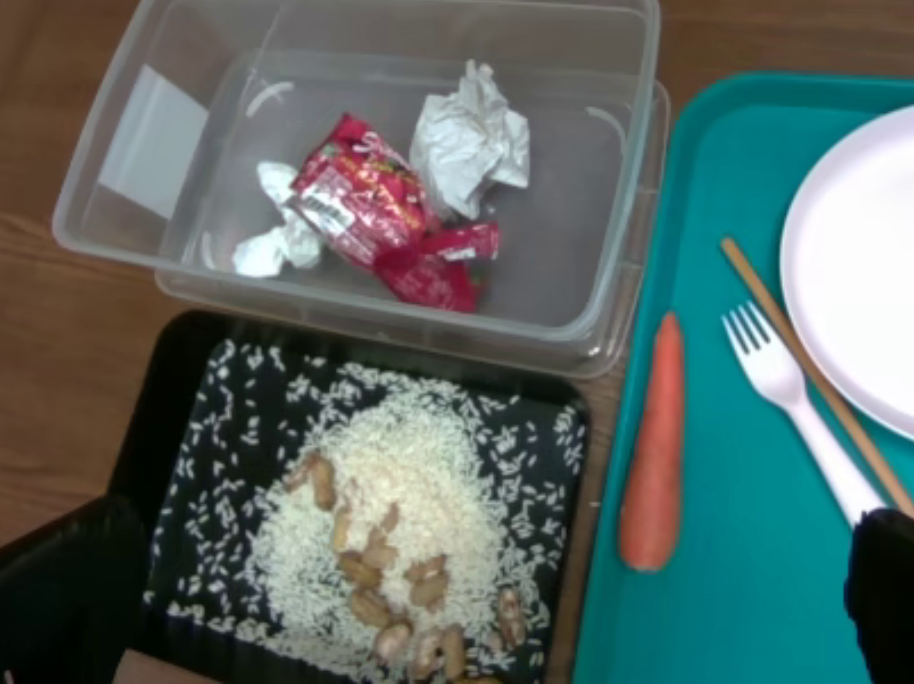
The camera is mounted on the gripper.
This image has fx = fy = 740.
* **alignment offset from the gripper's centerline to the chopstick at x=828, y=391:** Right 167 millimeters, down 145 millimeters.
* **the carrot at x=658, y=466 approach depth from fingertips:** 217 millimeters.
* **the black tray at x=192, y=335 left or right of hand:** Left.
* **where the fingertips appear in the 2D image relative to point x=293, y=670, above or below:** Above.
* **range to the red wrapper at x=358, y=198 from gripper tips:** 355 millimeters.
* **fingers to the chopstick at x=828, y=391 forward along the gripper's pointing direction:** 241 millimeters.
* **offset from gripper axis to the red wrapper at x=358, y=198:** Left 83 millimeters, down 76 millimeters.
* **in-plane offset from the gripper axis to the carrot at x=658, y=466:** Right 78 millimeters, down 174 millimeters.
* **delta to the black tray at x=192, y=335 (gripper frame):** Left 194 millimeters, down 164 millimeters, forward 328 millimeters.
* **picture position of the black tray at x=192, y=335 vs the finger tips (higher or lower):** Higher.
